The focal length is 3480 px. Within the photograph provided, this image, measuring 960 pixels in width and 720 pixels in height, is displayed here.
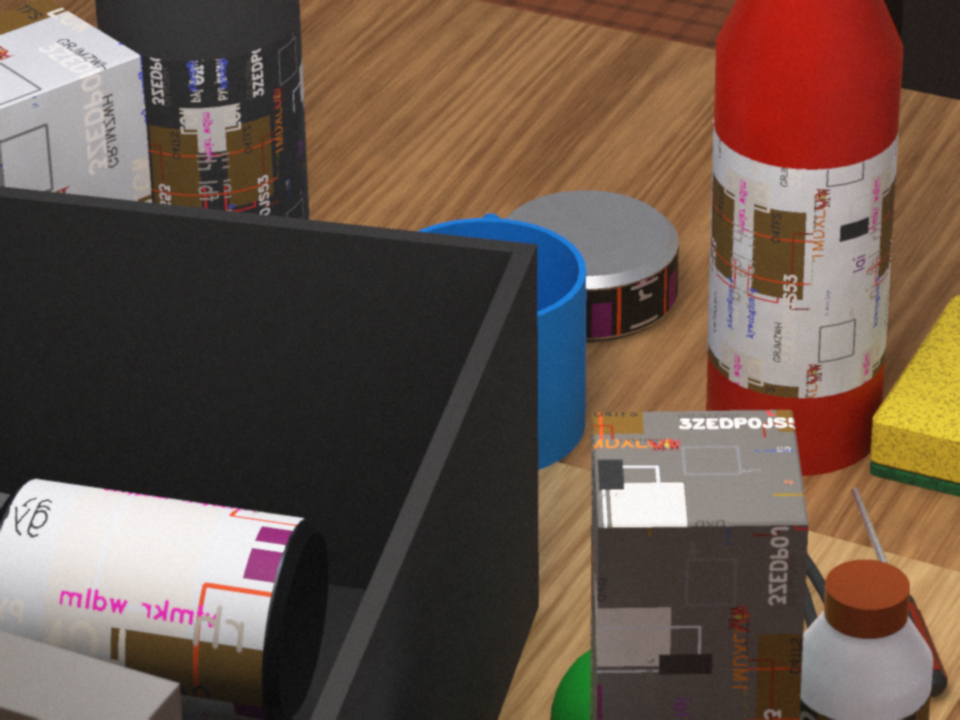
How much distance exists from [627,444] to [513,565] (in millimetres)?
207

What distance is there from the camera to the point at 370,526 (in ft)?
4.56

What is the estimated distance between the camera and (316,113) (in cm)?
175.9

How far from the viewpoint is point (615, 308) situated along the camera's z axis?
1.56 metres

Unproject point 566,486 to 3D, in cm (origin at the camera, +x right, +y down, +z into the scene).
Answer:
(3.7, 5.4, 147.4)

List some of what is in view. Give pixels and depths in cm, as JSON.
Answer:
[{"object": "can", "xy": [170, 592], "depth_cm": 120.1}]

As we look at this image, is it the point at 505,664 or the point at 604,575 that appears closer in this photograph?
the point at 604,575

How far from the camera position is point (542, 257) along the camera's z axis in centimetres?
150.7

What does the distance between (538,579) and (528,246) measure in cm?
15.6

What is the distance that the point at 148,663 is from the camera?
3.957 ft

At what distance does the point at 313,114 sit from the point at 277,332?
0.42 m

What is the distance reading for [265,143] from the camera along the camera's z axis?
1.50 m

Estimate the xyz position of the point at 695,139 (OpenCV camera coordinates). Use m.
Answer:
(0.107, -0.110, 1.731)

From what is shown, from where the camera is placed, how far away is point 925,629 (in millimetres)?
1370

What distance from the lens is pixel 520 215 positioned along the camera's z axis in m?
1.60

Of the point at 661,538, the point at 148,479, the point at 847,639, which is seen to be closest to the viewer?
the point at 661,538

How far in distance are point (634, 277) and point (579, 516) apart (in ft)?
0.49

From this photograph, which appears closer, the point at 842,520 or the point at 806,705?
the point at 806,705
